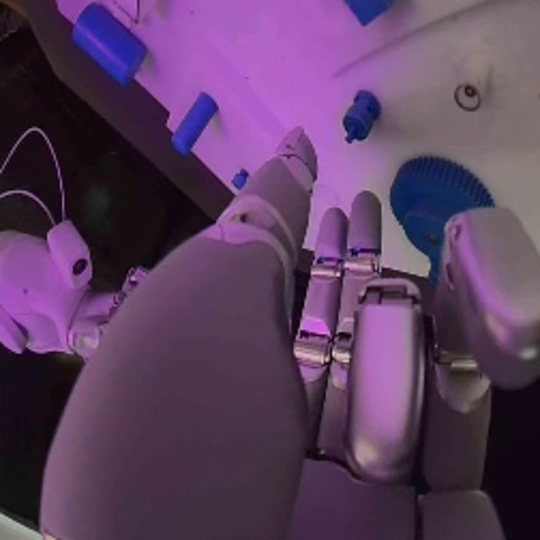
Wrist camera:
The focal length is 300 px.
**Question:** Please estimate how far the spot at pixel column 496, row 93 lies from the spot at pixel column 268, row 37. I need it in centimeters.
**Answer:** 10.6 cm

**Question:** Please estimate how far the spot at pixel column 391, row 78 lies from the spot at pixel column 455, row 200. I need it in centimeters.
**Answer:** 5.5 cm

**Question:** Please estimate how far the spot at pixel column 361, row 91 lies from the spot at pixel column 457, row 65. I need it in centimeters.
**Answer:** 5.0 cm

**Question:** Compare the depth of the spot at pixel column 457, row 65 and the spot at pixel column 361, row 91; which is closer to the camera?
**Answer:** the spot at pixel column 457, row 65

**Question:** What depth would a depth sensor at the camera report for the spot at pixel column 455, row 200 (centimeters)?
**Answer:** 12.2 cm

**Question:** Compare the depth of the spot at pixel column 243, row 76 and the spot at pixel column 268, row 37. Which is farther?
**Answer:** the spot at pixel column 243, row 76

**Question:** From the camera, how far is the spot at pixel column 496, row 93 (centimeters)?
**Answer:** 8.0 cm

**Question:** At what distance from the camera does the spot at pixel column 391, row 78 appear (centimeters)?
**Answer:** 10.9 cm

